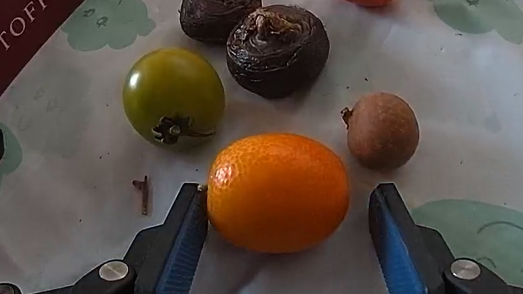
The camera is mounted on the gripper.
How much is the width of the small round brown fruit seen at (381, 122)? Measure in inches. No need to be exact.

1 inch

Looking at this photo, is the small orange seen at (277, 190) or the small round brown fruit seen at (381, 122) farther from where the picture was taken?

The small round brown fruit

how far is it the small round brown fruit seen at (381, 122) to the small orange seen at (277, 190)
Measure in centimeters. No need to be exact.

4 centimeters

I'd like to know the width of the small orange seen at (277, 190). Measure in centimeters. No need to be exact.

4 centimeters

